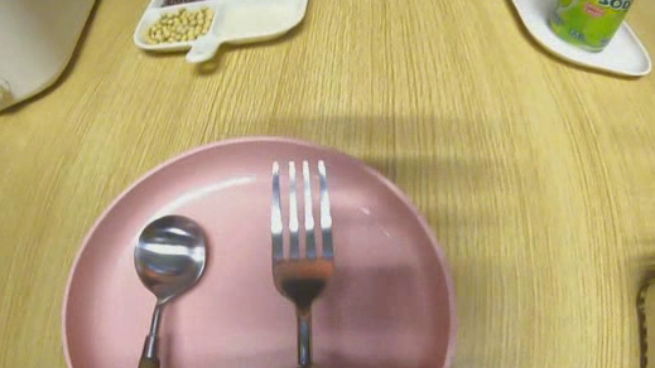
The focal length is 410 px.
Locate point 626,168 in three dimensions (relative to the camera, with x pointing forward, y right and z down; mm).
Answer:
(242, 216, -19)

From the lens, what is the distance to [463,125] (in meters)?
0.268

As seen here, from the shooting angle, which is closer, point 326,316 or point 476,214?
point 326,316

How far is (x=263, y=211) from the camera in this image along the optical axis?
230 millimetres

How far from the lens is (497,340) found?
0.195 metres

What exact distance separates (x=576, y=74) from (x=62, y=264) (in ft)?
1.379

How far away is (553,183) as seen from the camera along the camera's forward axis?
241 millimetres

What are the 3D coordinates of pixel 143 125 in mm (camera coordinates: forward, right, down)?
(286, -137, -53)

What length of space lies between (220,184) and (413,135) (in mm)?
127

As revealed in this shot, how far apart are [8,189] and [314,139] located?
9.97 inches

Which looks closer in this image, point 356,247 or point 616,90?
point 356,247

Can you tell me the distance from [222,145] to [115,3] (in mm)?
337

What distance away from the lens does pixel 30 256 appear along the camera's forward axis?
0.232 meters

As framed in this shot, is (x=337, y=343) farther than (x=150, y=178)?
No

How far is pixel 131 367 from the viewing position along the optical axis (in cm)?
18.0

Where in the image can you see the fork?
(302, 256)

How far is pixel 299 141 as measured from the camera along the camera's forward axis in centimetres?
22.8

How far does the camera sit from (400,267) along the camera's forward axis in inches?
8.15
